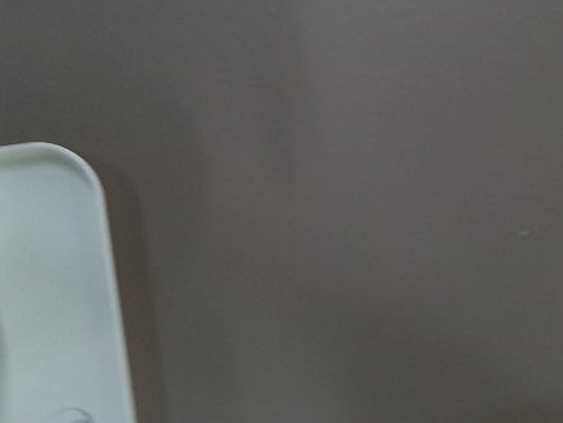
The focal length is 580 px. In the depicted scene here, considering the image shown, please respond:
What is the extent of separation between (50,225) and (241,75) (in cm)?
14.0

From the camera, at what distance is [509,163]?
322mm

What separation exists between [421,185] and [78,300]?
210 millimetres

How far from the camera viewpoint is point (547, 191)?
0.322 metres

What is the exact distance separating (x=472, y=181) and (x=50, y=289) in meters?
0.251

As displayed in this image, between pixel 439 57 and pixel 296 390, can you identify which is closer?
pixel 439 57

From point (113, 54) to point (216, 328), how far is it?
0.548ft

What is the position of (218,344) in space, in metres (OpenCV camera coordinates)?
(-0.037, 0.078, 0.343)

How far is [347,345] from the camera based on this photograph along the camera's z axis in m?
0.338

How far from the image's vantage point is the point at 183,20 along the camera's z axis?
1.070 feet

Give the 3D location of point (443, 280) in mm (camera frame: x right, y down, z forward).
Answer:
(93, 40, 331)

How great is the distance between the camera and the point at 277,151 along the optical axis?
1.082ft

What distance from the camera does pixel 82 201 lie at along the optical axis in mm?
339

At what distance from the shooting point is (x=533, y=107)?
0.318 m

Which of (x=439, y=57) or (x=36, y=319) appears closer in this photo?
(x=439, y=57)

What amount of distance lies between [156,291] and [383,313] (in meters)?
0.133

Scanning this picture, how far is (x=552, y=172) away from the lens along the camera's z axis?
32.1 centimetres

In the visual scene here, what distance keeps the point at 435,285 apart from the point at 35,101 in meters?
0.252

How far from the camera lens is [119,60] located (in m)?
0.331

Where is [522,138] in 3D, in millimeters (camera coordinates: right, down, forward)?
(135, -41, 320)
